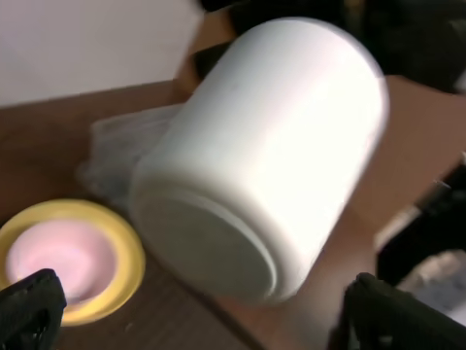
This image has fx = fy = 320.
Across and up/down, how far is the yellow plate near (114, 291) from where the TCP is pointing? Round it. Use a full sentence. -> To face the yellow plate near (114, 291) head-on, the hand should translate 0.12 meters to the left and 0.25 meters down.
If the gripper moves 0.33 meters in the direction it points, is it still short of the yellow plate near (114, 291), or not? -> No
